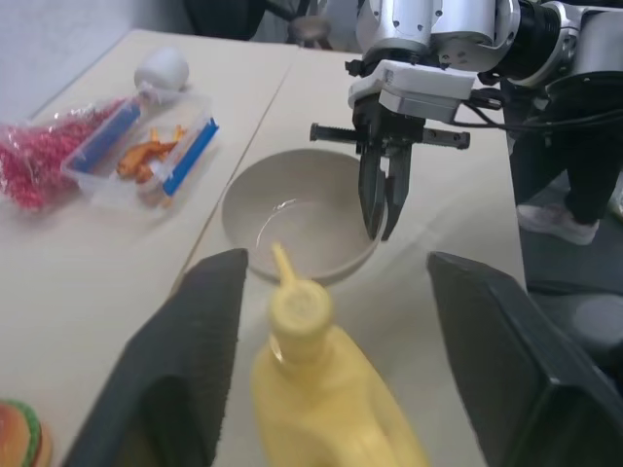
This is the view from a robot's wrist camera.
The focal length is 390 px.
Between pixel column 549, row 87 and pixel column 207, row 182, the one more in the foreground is pixel column 549, row 87.
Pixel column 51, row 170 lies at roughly 48.8 centimetres from the camera.
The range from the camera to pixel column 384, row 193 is 29.3 centimetres.
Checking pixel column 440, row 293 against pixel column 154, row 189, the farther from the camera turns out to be pixel column 154, row 189.
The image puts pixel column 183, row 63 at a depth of 67.3 centimetres.
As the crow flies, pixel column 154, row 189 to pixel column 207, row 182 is 7.3 centimetres.
